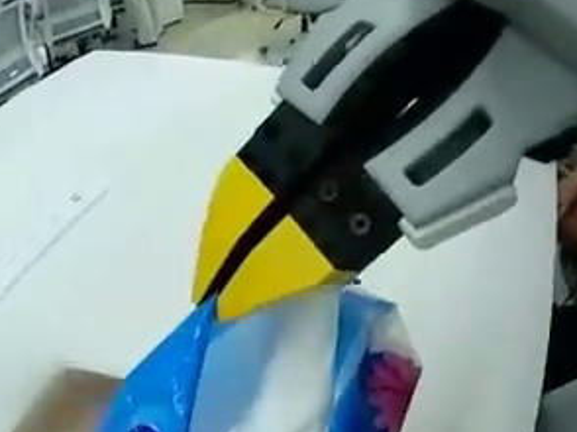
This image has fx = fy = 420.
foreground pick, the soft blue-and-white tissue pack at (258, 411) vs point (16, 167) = The soft blue-and-white tissue pack at (258, 411)
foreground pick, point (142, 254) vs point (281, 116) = Point (281, 116)
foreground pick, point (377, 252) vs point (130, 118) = Point (377, 252)
